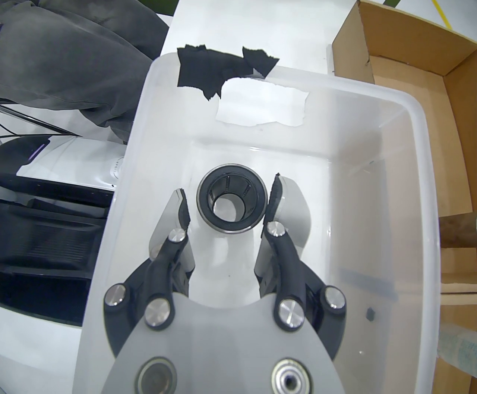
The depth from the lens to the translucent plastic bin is 170 mm.
